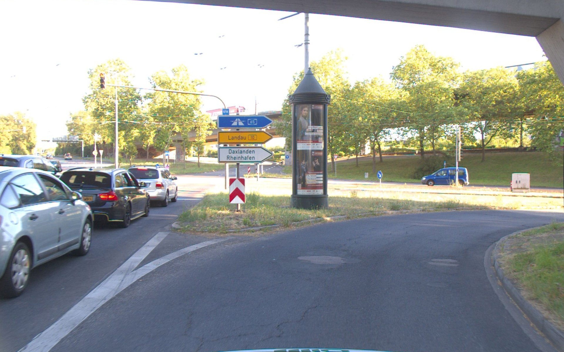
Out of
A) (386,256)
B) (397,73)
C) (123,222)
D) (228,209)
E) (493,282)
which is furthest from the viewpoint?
(397,73)

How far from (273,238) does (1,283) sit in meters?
6.83

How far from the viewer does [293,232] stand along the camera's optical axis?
12988mm

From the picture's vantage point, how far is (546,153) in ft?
228

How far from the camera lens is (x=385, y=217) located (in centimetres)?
1837

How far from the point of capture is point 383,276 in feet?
24.7

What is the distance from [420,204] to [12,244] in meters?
19.8

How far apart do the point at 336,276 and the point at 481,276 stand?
252cm

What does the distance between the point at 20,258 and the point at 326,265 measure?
472 cm

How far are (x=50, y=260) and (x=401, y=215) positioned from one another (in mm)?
14885

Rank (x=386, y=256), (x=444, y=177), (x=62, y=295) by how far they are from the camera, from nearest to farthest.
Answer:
(x=62, y=295), (x=386, y=256), (x=444, y=177)

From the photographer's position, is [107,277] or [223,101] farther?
[223,101]

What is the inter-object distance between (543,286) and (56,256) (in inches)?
257

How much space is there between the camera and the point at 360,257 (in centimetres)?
923

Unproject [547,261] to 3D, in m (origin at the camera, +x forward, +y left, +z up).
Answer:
(6.67, -3.67, -1.18)

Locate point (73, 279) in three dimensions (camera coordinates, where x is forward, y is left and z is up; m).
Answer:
(6.71, 3.02, -1.44)

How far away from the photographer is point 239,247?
32.4ft

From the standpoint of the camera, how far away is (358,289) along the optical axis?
21.8ft

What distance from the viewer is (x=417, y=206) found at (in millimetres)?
21831

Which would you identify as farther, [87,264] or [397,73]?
[397,73]

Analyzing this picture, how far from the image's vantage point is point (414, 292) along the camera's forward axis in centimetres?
669

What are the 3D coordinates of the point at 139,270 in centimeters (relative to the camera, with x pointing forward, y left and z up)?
(740, 230, -145)

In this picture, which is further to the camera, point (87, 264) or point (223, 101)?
point (223, 101)
